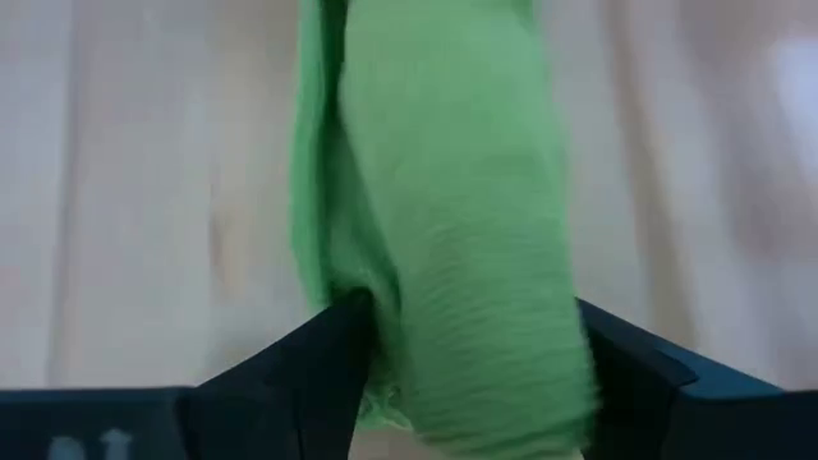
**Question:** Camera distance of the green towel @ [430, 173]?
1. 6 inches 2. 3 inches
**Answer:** 2

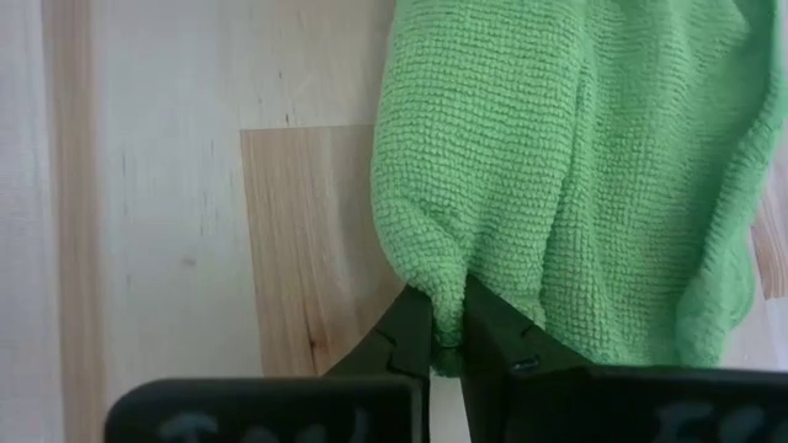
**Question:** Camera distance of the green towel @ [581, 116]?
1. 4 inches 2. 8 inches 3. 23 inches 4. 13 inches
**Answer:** 1

